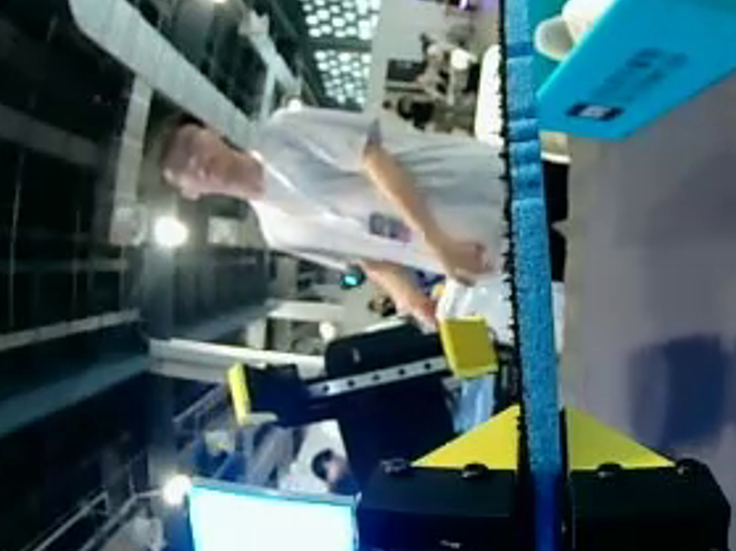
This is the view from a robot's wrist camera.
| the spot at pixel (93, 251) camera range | 6.10 m |
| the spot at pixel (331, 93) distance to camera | 7.92 m |
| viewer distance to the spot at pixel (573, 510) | 0.08 m |
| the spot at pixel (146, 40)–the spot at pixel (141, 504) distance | 5.74 m |
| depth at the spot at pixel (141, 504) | 6.55 m |
